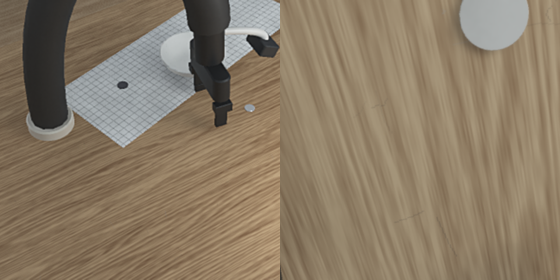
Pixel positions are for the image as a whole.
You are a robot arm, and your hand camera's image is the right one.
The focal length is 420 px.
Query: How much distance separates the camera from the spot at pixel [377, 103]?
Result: 13.2 cm.
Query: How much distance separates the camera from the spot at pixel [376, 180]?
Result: 14.3 cm.
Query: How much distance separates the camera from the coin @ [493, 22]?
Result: 12.1 cm.
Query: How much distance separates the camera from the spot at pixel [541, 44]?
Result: 12.5 cm.
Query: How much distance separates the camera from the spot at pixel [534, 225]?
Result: 14.8 cm.
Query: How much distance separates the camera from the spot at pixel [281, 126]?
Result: 13.6 cm.
